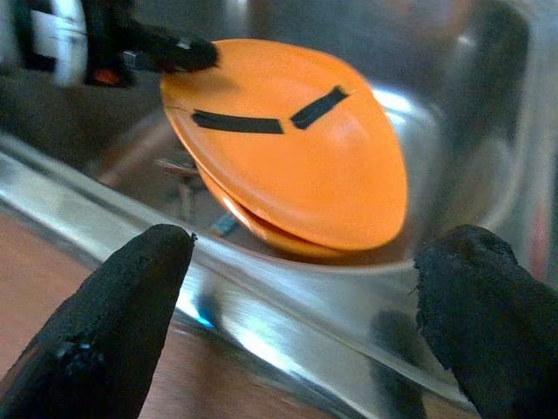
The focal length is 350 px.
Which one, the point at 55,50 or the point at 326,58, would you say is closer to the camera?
the point at 55,50

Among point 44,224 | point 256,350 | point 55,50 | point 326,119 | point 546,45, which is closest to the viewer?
point 256,350

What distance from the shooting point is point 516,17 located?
282 millimetres

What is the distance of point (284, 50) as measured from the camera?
334 millimetres

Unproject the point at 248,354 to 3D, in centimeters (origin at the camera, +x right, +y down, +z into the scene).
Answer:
(-0.8, 4.3, 10.2)

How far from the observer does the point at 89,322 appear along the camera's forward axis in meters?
0.06

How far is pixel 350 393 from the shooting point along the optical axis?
9.4cm

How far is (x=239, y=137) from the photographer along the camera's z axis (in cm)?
27.1

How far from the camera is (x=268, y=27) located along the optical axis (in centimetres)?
43.7

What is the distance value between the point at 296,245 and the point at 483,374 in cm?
17.1

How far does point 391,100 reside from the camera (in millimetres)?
417

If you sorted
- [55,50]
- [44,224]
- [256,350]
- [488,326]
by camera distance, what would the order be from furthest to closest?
[55,50] → [44,224] → [256,350] → [488,326]

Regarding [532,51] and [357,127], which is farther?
[357,127]

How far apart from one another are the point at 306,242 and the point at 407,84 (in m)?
0.27

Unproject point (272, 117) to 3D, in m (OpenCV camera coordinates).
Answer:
(-0.004, -0.073, 0.291)

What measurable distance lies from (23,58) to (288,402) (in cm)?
23.7

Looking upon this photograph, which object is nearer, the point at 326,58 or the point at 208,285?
the point at 208,285

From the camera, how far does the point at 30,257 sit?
0.12 metres

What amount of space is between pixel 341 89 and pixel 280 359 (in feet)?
0.95

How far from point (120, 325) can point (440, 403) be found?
8.2 centimetres

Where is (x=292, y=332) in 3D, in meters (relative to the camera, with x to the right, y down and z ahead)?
(0.004, 0.038, 0.105)

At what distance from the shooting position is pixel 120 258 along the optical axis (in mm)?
77
